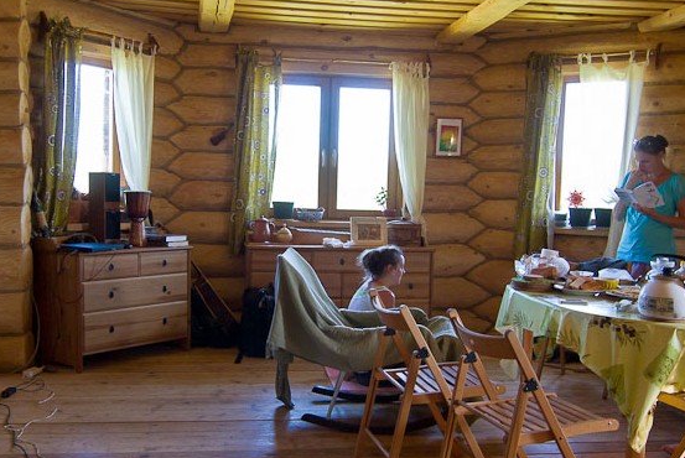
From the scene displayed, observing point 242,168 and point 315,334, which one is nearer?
point 315,334

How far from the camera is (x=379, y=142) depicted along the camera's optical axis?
255 inches

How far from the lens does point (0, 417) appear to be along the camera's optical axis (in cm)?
378

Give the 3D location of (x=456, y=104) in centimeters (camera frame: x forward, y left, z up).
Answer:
(640, -103, 113)

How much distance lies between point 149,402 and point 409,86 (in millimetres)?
3591

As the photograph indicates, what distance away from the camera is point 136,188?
5.56 m

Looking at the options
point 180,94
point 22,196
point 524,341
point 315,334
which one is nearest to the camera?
point 524,341

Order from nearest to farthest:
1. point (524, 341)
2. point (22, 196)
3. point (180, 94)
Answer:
point (524, 341) → point (22, 196) → point (180, 94)

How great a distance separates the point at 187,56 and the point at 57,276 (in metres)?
2.25

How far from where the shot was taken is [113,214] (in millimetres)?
5163

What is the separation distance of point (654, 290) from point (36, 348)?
4.08m

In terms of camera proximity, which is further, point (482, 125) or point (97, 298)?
point (482, 125)

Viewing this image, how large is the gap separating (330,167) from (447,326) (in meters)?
2.90

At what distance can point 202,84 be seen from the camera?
600 centimetres

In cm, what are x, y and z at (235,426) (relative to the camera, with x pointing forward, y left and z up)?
(377, 58, -108)

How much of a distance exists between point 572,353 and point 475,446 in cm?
311

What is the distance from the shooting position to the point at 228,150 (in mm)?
6092

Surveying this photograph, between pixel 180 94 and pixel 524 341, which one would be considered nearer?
pixel 524 341

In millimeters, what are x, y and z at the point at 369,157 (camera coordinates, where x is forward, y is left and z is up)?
(6473, -248, 657)

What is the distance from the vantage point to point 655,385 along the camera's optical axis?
111 inches

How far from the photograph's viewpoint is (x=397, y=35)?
20.7ft

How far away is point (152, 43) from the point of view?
5706mm

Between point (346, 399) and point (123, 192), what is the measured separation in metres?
2.60
